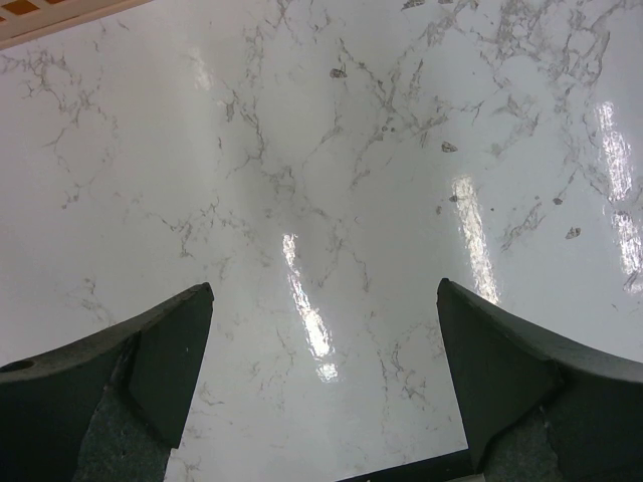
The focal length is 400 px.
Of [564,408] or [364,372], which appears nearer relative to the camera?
[564,408]

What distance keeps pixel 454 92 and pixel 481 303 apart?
18.0 centimetres

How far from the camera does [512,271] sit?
26.9 cm

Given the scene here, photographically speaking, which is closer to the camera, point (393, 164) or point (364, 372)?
point (393, 164)

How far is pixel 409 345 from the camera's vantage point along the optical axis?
27.7cm

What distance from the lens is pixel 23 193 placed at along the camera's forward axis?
0.26 meters

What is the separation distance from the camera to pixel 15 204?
0.26 metres

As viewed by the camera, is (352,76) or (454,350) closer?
(454,350)

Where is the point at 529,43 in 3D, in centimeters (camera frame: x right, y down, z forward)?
(12.8, -12.6, 24.7)

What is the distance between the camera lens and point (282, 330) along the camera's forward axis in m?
0.28

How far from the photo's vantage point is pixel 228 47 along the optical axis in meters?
0.25

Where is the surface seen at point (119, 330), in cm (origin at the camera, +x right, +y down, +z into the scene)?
(-5.2, 2.2, 9.7)

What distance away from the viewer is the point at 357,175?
0.26 meters

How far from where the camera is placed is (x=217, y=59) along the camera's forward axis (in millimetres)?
247

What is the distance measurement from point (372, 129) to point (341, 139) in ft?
0.07

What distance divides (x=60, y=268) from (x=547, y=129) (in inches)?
13.34

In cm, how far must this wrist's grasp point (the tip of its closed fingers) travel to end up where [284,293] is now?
12.6

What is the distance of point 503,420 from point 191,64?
254 millimetres

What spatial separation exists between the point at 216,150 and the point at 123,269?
0.342ft

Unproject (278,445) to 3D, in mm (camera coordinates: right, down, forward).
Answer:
(-36, 150, 288)

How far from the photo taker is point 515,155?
0.26 metres

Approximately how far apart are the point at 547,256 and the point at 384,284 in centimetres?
11.3

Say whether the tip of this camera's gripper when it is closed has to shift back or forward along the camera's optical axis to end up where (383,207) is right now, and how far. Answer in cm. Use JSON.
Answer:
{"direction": "forward", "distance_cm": 11.3}

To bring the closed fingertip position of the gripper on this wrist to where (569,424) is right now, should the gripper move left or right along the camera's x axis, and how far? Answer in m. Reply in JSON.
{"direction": "right", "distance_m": 0.044}

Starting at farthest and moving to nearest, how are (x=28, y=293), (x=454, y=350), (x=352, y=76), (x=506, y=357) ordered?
(x=28, y=293), (x=352, y=76), (x=454, y=350), (x=506, y=357)

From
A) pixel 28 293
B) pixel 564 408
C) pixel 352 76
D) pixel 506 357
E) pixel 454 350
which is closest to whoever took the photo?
pixel 564 408

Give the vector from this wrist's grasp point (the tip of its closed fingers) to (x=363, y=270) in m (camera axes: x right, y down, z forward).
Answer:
(0.026, 0.001, 0.119)
